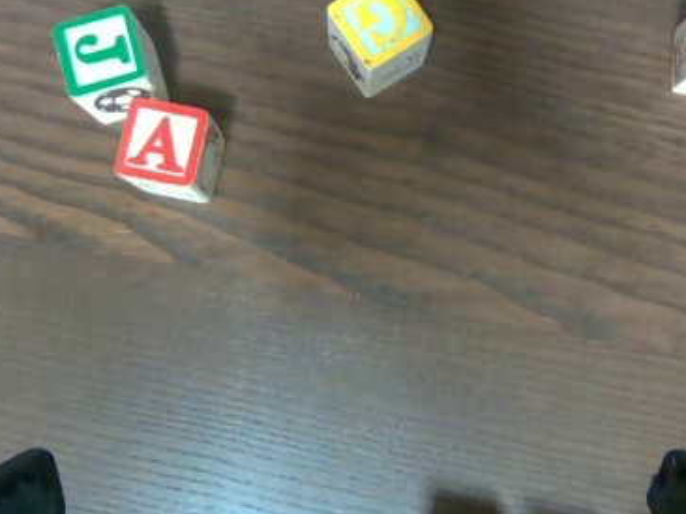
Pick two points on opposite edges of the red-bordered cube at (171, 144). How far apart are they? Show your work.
True span: about 3.3 cm
Edges: (161, 193), (180, 105)
Span in pixels = sqrt((180 - 161)^2 + (193 - 105)^2) = 90 px
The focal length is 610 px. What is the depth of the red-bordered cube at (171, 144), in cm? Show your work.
Depth = focal length * true span / span in pixels = 610 * 3.3 / 90 = 22.4 cm
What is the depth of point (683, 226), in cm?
25.1
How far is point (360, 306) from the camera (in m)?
0.248
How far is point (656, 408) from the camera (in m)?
0.245
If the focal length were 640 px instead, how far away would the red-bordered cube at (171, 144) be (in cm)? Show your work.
Depth = focal length * true span / span in pixels = 640 * 3.3 / 90 = 23.5 cm
